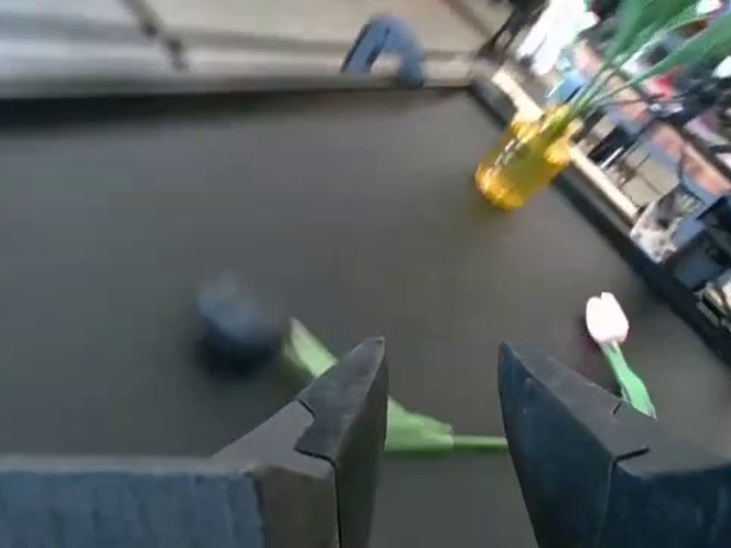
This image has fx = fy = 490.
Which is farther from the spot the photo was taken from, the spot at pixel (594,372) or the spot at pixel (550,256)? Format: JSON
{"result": "spot at pixel (550,256)"}
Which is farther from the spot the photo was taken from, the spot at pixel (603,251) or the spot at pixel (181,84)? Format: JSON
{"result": "spot at pixel (603,251)"}
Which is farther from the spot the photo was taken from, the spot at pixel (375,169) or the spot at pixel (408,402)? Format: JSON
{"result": "spot at pixel (375,169)"}
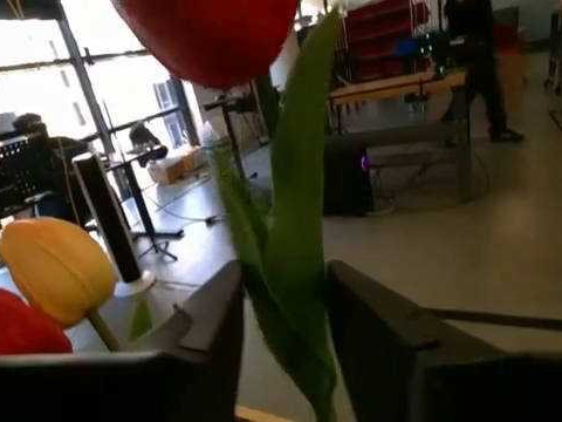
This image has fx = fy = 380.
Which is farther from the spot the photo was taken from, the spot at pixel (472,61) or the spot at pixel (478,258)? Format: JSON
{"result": "spot at pixel (472,61)"}
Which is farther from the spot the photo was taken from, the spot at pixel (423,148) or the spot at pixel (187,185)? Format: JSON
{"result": "spot at pixel (187,185)"}
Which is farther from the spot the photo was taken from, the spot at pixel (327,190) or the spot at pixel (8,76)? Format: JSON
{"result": "spot at pixel (8,76)"}
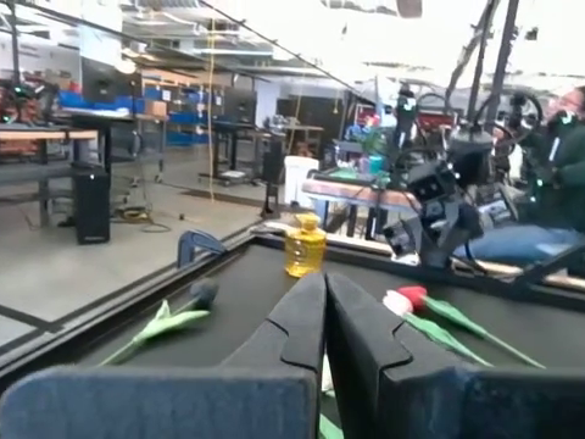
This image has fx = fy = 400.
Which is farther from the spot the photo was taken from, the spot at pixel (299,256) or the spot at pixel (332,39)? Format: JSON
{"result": "spot at pixel (332,39)"}
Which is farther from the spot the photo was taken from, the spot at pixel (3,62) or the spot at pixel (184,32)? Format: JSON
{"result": "spot at pixel (184,32)"}
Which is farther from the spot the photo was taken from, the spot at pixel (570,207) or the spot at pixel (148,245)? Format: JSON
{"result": "spot at pixel (148,245)"}
